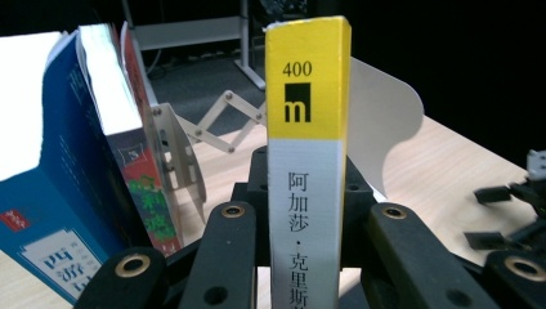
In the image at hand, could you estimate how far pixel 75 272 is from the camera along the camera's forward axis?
5.47 inches

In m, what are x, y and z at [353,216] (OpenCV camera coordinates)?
(0.023, 0.018, 0.080)

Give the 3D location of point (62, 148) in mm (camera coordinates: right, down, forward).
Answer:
(-105, -3, 138)

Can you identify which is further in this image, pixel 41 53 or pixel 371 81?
pixel 371 81

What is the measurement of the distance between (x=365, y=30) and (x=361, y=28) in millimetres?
29

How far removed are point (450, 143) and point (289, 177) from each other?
584 mm

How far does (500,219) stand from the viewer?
0.40 metres

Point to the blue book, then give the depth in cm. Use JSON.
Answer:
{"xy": [50, 193], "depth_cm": 11.1}

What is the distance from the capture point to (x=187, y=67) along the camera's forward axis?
2.18 m

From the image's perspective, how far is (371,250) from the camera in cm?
7.6

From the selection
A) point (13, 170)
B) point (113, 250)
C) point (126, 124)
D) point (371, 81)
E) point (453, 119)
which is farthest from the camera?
point (453, 119)

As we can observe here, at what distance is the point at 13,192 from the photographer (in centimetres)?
10.3

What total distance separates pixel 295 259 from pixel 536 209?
43.2cm

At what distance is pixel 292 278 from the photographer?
2.90 inches

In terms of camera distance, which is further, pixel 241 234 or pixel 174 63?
pixel 174 63

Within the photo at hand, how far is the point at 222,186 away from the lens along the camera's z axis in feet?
1.39

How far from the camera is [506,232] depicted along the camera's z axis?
38.5 centimetres

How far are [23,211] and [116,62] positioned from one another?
104 mm
